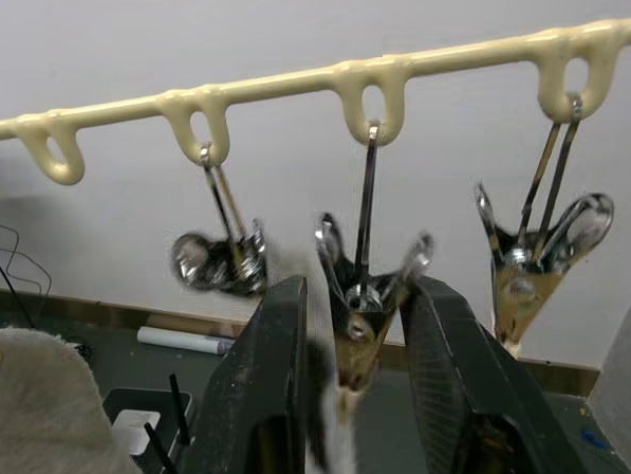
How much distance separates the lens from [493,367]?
0.219ft

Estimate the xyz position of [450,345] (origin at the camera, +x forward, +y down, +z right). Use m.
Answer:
(0.071, 0.019, 0.024)

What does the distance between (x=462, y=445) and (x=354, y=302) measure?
0.132ft

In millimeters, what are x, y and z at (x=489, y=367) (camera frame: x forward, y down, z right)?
(67, 21, 28)

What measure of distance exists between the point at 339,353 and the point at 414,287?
2.8cm

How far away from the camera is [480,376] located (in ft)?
0.214

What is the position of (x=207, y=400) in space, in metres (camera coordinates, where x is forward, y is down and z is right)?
(0.063, 0.025, -0.017)

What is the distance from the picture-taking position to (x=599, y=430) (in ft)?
3.052

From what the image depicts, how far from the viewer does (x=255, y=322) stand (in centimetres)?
7.8

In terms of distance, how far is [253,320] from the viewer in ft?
0.260

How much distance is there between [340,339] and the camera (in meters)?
0.102

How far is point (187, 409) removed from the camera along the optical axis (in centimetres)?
93.6

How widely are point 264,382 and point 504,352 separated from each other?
41 mm

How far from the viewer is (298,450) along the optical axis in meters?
0.063

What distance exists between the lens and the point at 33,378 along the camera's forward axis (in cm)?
16.5
